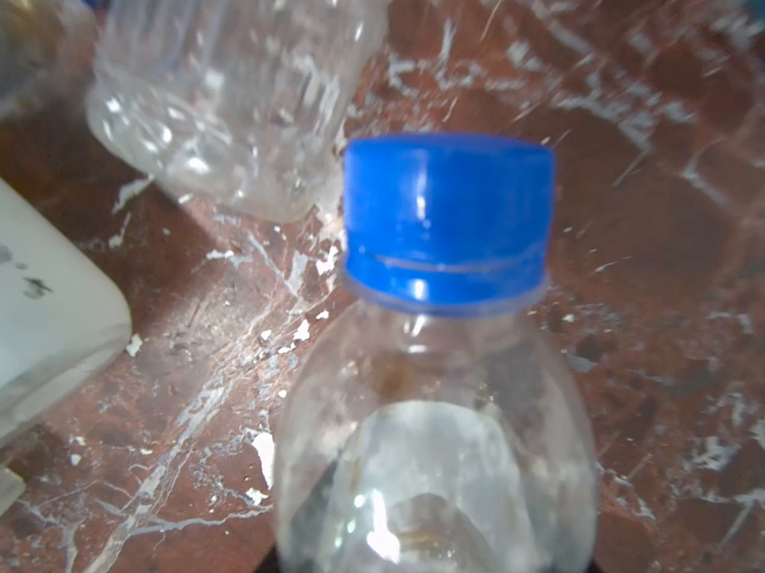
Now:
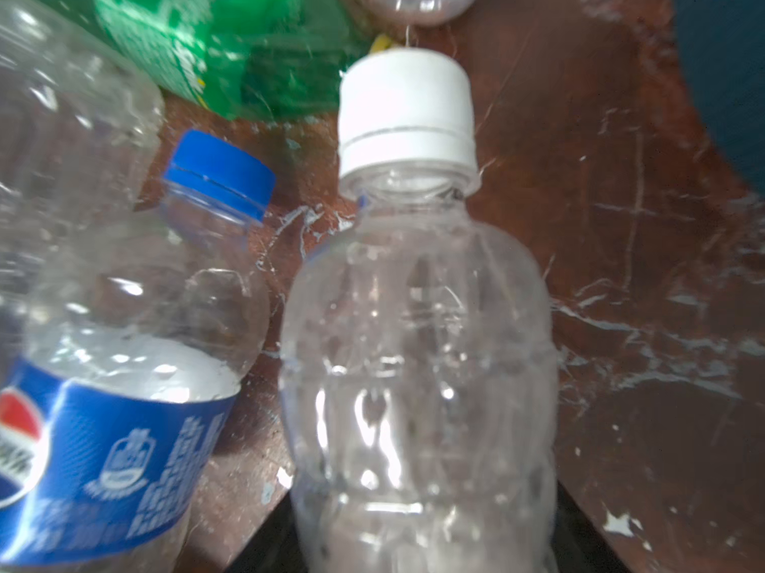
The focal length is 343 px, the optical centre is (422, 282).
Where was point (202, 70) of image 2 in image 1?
out of view
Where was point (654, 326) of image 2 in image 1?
[607, 57]
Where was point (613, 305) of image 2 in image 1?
[580, 21]
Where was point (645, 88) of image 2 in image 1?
out of view
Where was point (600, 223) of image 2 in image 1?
out of view
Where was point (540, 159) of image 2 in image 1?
out of view
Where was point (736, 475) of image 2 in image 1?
[624, 216]
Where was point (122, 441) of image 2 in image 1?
out of view
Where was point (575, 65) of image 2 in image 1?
out of view
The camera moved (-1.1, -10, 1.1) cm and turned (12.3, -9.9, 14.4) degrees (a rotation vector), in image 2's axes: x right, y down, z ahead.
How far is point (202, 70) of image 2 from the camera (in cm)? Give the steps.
Same point in image 1: out of view, so can't triangulate
Estimated depth ≈ 10.8 cm
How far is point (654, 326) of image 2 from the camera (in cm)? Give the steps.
Same point in image 1: (607, 57)
Lens distortion: small, but non-square pixels can throw off triangulation
Estimated depth ≈ 14.6 cm
